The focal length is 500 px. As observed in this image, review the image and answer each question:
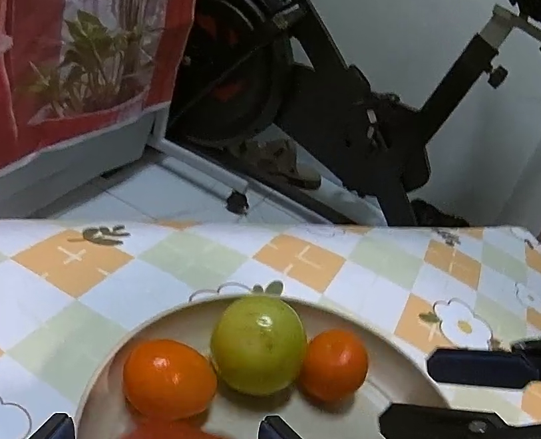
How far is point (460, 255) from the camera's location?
1.470 ft

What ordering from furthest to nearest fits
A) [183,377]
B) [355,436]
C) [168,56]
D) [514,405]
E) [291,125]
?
[291,125] → [168,56] → [514,405] → [355,436] → [183,377]

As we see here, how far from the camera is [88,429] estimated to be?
0.178 metres

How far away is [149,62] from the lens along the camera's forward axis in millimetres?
1063

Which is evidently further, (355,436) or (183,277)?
(183,277)

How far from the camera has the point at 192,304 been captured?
0.248m

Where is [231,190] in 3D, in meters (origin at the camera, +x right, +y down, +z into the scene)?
(-0.101, -0.076, 1.303)

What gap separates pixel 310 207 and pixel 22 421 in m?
1.185

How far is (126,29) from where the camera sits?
0.948 meters

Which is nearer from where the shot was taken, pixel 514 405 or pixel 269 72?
pixel 514 405

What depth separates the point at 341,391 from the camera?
0.246 meters

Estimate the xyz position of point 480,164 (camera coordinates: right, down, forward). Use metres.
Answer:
(0.604, -0.174, 1.338)

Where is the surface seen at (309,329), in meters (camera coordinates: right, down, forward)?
(0.022, 0.060, 0.274)

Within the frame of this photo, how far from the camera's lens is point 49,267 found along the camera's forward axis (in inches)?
11.02

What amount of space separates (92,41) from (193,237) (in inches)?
27.54

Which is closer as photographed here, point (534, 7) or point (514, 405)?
point (514, 405)

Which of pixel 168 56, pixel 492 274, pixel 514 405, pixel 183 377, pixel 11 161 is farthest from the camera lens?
pixel 168 56

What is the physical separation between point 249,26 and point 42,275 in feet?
3.331

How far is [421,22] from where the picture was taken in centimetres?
124.4

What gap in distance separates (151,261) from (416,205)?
1.212 m

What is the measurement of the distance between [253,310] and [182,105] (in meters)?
1.147

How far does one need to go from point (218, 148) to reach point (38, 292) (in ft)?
3.722

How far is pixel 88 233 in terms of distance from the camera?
32.2 centimetres
